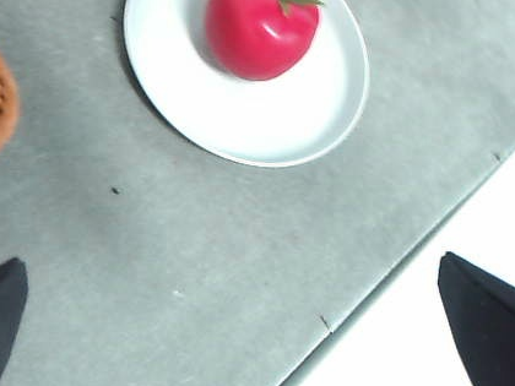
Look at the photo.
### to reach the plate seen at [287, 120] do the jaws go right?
Yes.

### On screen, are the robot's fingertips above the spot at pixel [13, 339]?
Yes.

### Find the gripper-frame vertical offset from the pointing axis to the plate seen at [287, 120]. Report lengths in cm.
Down by 6.0 centimetres.

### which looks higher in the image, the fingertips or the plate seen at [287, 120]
The plate seen at [287, 120].

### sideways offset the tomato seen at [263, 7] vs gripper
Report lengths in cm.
Right by 1.7 centimetres.

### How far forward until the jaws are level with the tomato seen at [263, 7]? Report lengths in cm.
25.2 centimetres.

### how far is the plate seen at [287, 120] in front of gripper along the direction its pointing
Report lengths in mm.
278 millimetres.

